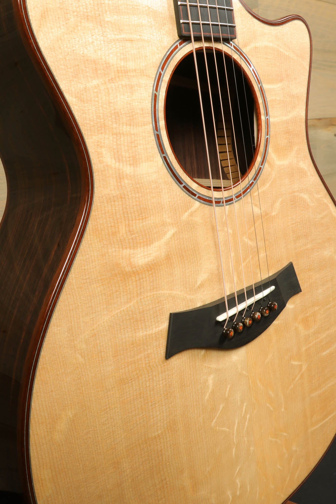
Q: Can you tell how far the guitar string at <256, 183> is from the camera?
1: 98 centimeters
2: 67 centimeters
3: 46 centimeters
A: 3
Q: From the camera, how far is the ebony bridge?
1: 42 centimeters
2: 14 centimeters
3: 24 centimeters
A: 1
